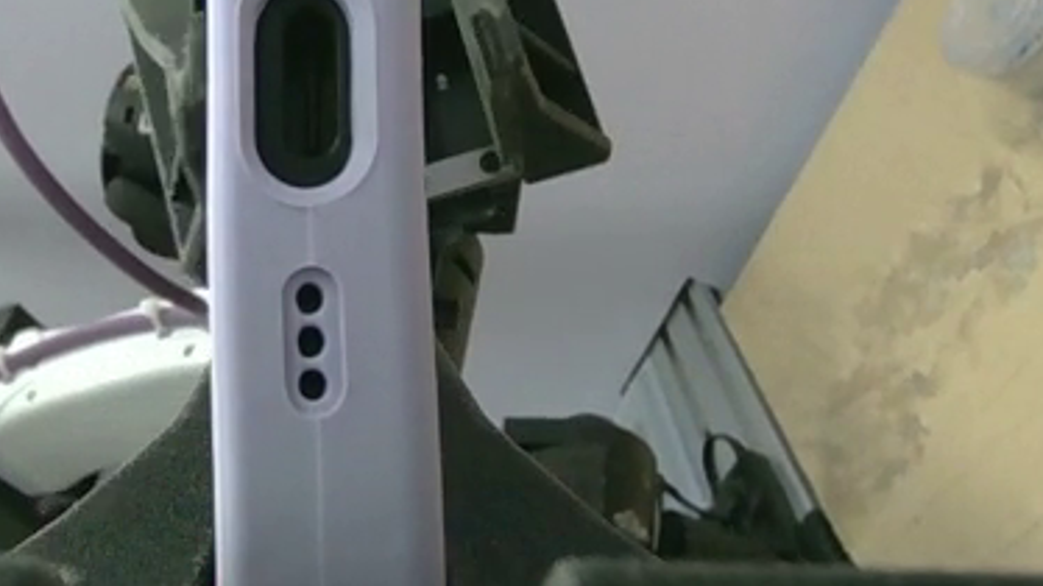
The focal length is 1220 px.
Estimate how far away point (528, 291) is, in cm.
82.5
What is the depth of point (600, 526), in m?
0.08
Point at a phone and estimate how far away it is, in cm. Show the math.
Location: (319, 216)
Edge pixels: (207, 162), (421, 155)
Size in pixels = √((421 − 207)² + (162 − 155)²) = 214 px
Actual size ≈ 1.4 cm
Distance = focal length × actual size / size in pixels = 1220 × 1.4 / 214 = 8.0 cm
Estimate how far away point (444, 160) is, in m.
0.31
